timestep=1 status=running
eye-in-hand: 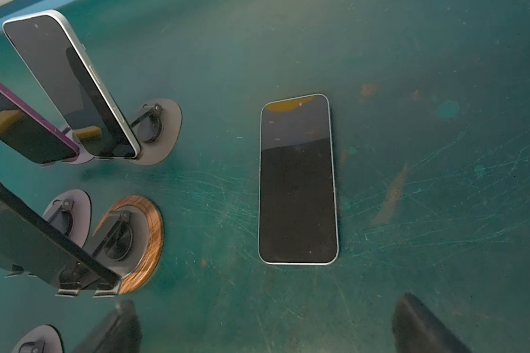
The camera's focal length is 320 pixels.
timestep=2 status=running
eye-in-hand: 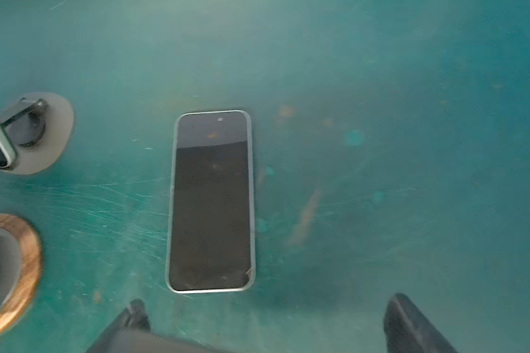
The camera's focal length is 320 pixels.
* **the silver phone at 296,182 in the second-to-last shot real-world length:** 148 millimeters
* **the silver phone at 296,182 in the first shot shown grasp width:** 70 millimeters
